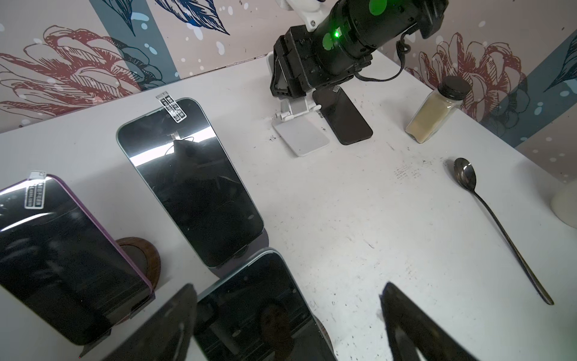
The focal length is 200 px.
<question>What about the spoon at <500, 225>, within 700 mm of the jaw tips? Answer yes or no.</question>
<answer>yes</answer>
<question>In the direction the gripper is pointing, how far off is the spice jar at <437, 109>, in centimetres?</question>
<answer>Roughly 28.6 cm ahead of the tips.</answer>
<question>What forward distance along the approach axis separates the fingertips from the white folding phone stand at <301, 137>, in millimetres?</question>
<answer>Looks like 313 mm.</answer>
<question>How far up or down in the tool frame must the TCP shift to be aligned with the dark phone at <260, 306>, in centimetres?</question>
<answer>Move 5.1 cm down.</answer>
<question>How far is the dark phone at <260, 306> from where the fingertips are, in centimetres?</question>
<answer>6.0 cm.</answer>
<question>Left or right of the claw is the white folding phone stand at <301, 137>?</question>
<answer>The answer is right.</answer>
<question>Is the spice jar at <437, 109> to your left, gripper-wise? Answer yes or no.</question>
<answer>no</answer>
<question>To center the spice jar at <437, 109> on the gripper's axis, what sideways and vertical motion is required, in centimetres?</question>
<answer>Go 25.1 cm right and 2.8 cm up.</answer>
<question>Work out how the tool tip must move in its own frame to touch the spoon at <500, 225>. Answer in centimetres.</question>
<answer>Move the gripper 32.6 cm right, 11.4 cm down and 18.1 cm forward.</answer>
